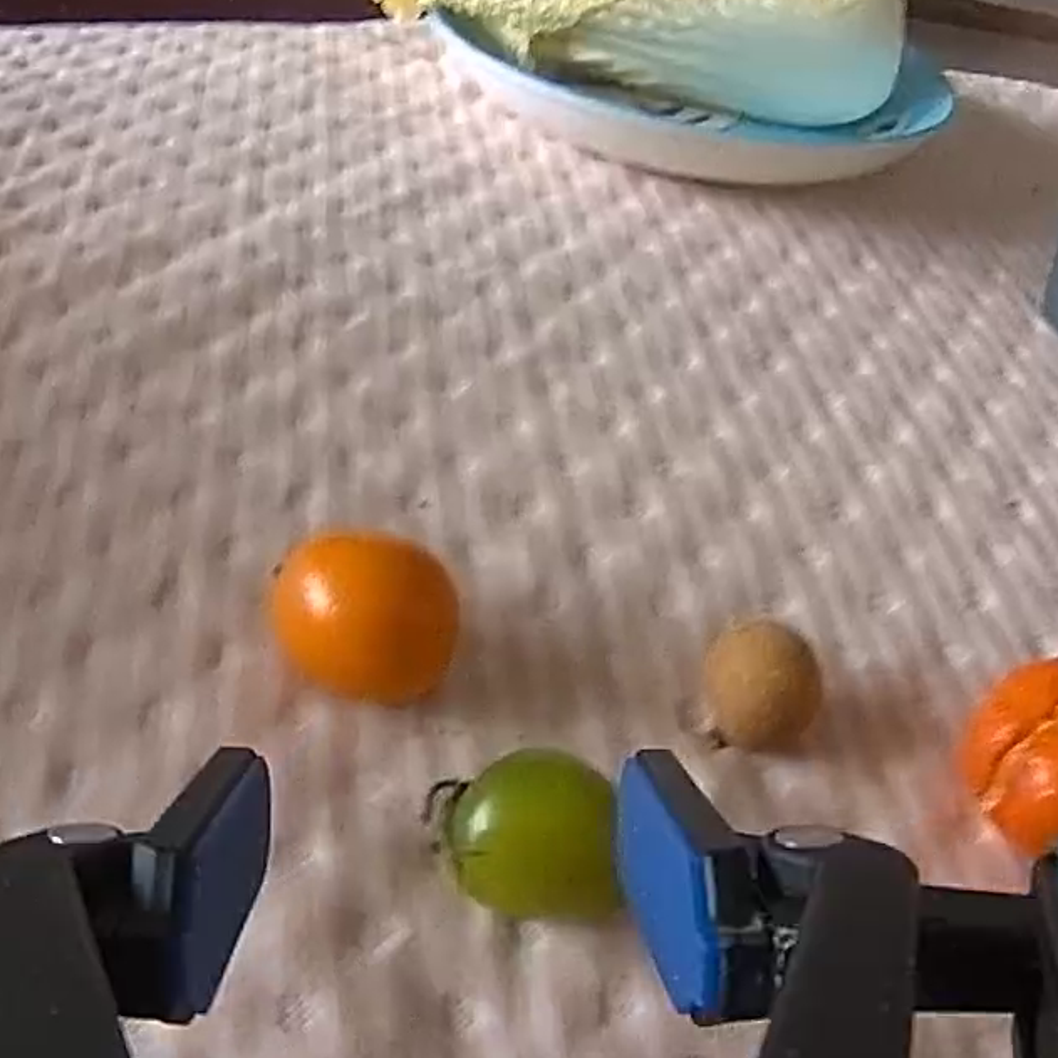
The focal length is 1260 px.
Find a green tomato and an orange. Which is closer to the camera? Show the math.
Green tomato: at (529, 839), depth ≈ 18.4 cm
Orange: at (361, 604), depth ≈ 21.6 cm
Depths: 18.4 < 21.6
Closer to the camera: green tomato
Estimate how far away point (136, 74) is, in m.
0.44
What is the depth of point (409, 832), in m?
0.21
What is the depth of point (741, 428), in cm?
30.7
